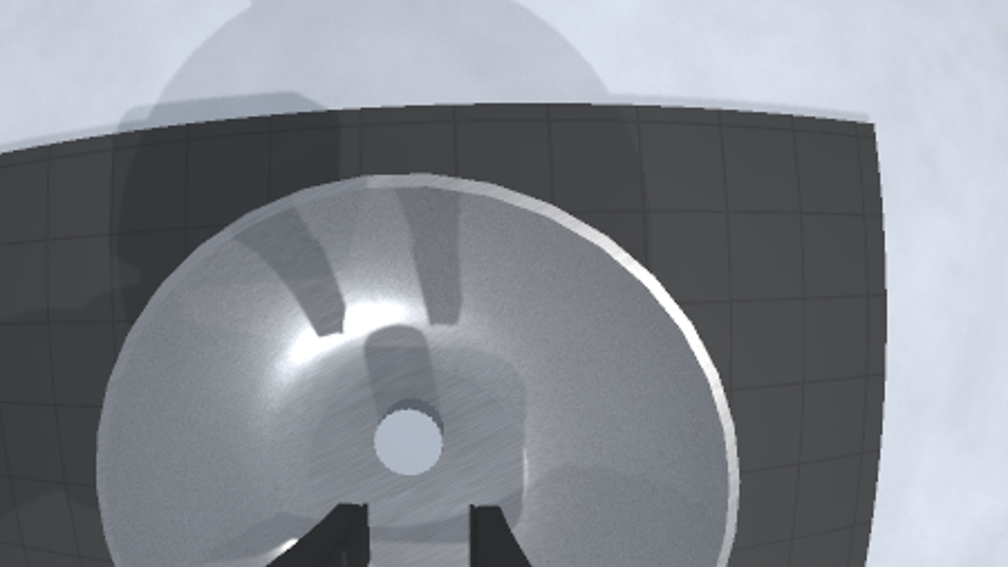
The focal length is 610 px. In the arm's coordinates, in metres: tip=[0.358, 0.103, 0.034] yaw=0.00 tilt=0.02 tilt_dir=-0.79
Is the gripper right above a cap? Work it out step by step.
Cap: pixel (411, 438)
Spot straight below the gripper: (425, 484)
Error right in the picture: about -0.003 m
Error up in the picture: about 0.020 m
Picture right, in the arm's axes = (cos(yaw), sin(yaw)) = (cos(0.00), sin(0.00)) = (1.000, 0.000)
Picture up, in the arm's axes = (-sin(yaw), cos(yaw)) = (0.000, 1.000)
Move = error right * picture right + error up * picture up = -0.003 * (1.000, 0.000) + 0.020 * (0.000, 1.000) = (-0.003, 0.020) m
New position = tip + move = (0.358, 0.103) + (-0.003, 0.020) = (0.355, 0.123) m
Length of the move = sqrt((-0.003)^2 + 0.020^2) = 0.02022 m
Lined up (within 0.02 m)? 0.02022 >= 0.02, so no
